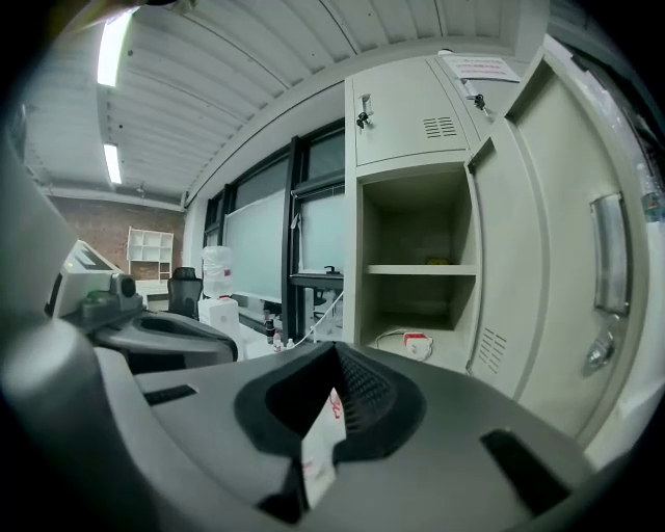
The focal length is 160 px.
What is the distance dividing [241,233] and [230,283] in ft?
3.685

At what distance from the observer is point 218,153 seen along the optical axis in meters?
1.922

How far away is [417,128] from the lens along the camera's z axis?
10.65 inches

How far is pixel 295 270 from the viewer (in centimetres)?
149.5

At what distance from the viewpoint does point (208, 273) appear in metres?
1.161

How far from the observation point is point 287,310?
1.458 m

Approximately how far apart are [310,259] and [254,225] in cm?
108.1

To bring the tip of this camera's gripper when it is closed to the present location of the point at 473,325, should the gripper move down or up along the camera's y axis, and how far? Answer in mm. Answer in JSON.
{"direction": "down", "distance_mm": 58}

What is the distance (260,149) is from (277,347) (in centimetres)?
239.2

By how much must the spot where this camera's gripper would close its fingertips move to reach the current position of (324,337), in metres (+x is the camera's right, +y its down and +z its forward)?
(-0.095, 0.659, 1.391)

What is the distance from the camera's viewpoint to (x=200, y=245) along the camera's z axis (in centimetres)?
286.2

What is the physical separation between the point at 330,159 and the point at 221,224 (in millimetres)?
2227

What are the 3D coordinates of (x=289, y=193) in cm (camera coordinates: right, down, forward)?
(-45.5, -72.7, 145.9)

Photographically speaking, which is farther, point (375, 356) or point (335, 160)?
point (335, 160)

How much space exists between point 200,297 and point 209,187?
2.341 meters

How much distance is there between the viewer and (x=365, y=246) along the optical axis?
41.7 cm

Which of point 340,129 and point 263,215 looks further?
point 263,215

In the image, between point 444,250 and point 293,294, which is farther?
point 293,294

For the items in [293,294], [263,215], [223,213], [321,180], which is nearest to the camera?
[321,180]

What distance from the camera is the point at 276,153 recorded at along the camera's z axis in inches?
68.59

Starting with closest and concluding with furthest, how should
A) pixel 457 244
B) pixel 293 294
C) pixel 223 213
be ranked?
1. pixel 457 244
2. pixel 293 294
3. pixel 223 213

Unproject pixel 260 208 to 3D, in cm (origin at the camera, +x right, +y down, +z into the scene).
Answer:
(-96.6, -75.3, 186.1)

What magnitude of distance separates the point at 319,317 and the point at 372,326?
1.063m

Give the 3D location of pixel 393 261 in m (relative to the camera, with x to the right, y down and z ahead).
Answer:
(0.269, -0.023, 0.697)

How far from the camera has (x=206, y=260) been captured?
46.07 inches

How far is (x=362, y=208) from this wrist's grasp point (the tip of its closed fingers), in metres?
0.330

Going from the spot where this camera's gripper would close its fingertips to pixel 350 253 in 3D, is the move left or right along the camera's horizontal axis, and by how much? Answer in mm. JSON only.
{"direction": "right", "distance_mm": 43}
